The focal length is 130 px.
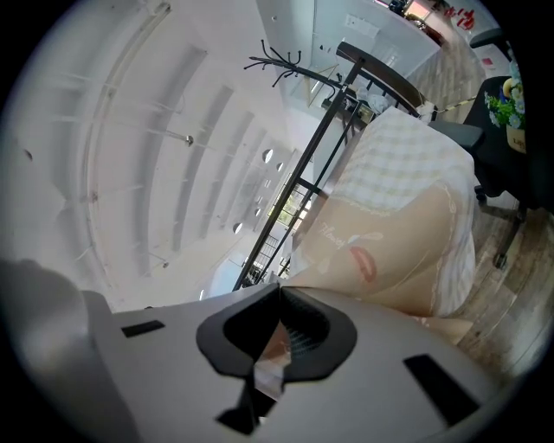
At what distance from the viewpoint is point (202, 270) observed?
4214 millimetres

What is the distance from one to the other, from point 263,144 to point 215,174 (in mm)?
1657

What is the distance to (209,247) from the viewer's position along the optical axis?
4.047 metres

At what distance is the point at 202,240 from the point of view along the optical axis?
3.706m

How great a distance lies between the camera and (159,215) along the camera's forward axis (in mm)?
2390

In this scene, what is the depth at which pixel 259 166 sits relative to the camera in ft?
12.777

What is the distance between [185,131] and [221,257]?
424.5cm

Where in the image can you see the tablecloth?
(397, 233)

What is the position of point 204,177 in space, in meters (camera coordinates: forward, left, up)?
(2.863, 1.809, 1.046)

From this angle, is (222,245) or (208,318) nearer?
(208,318)

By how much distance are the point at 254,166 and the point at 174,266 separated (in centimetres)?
389.5

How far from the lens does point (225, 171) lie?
3.226 metres

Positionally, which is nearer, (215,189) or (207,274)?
(215,189)

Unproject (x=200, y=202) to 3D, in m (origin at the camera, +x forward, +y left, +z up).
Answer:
(3.087, 2.037, 0.485)

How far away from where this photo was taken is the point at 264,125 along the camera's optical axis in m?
3.143

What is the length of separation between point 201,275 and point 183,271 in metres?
0.775

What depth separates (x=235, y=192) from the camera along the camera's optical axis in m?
3.815

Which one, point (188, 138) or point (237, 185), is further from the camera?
point (237, 185)
